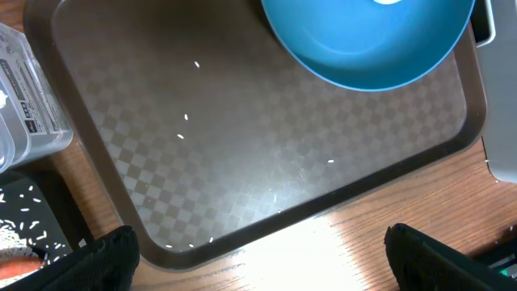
quick one: wrist camera frame, up or down for the fingers to point at the blue plate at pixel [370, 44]

Up

How far should you strafe to line up with the blue plate? A rough figure will do.

12 centimeters to the right

How far is the blue plate from me, looking through this camera? A rough figure will do.

28 centimeters

Would moving the gripper 8 centimeters in its pointing direction leave it still before the brown tray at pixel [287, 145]?

Yes

Lateral offset direction of the brown tray relative to the TCP: left or right?

Right

